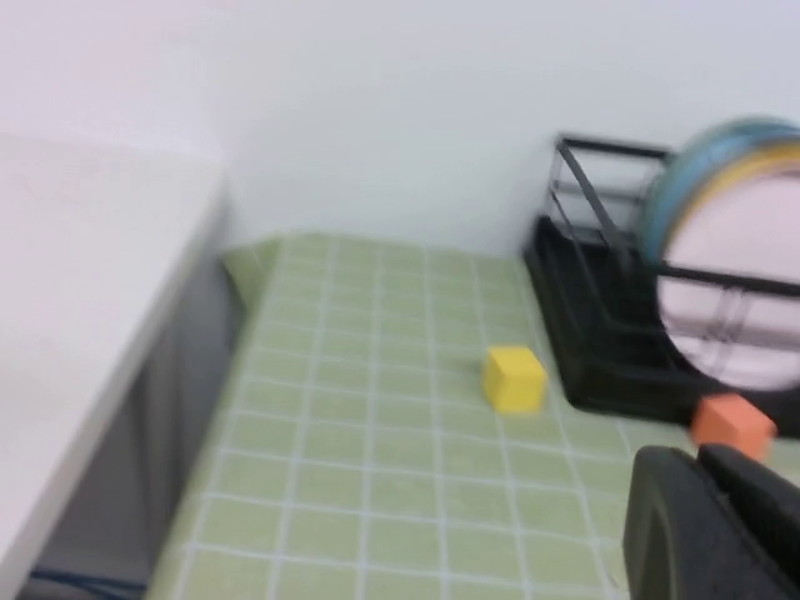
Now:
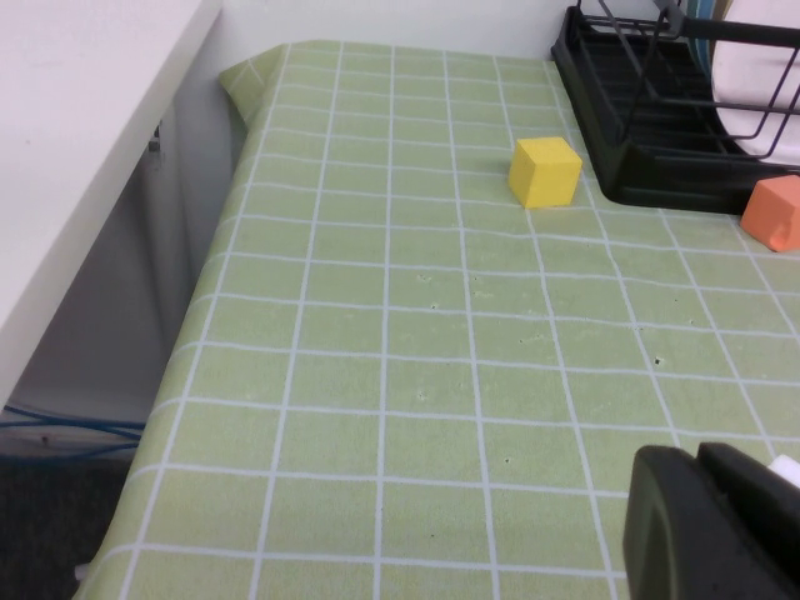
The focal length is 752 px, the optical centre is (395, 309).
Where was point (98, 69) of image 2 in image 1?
[114, 265]
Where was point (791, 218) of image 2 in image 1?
[736, 438]
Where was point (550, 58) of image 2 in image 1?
[521, 256]
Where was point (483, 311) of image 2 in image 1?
[454, 521]
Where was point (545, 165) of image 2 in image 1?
[513, 377]
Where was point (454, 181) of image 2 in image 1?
[431, 382]
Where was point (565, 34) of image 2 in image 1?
[534, 239]
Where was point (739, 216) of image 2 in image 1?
[687, 427]
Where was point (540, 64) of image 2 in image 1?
[511, 264]
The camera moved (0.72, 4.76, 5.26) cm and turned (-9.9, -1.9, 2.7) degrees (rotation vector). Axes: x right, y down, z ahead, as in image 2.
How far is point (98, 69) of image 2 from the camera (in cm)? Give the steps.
Same point in image 1: (114, 265)
Lens distortion: small
Corrected for the turn = (114, 265) rotated by (9.9, 1.9, -2.7) degrees = (131, 146)
Disparity in y = 146 - 69 = 77 px
Pixels from centre = 146 - 309 = -163 px
Depth = (focal length · move down - pixels from centre · move ahead) / disparity = (752 · 4.76 - (-163) · 5.26) / 77 = (3579.52 - (-857.38)) / 77 = 4436.9 / 77 = 57.6 cm
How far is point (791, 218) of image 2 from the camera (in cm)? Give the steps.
Same point in image 1: (736, 438)
Lens distortion: small
Corrected for the turn = (736, 438) rotated by (9.9, 1.9, -2.7) degrees = (765, 291)
Disparity in y = 291 - 218 = 73 px
Pixels from centre = 291 - 309 = -18 px
Depth = (focal length · move down - pixels from centre · move ahead) / disparity = (752 · 4.76 - (-18) · 5.26) / 73 = (3579.52 - (-94.68)) / 73 = 3674.2 / 73 = 50.3 cm
